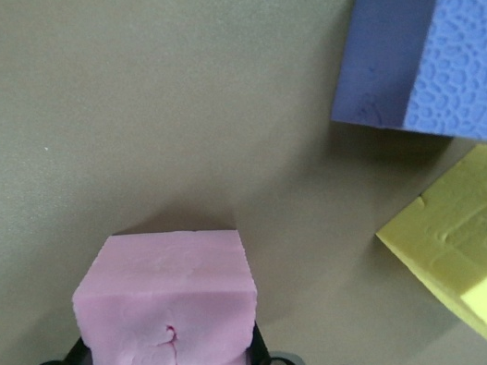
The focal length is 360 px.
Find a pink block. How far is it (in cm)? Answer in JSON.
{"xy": [164, 301], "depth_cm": 12.0}
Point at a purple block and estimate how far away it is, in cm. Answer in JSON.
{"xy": [415, 69], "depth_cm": 10.2}
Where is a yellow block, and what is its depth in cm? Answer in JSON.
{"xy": [440, 236], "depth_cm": 14.5}
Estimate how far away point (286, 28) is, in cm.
15.3
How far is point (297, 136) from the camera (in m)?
0.164
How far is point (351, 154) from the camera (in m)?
0.166
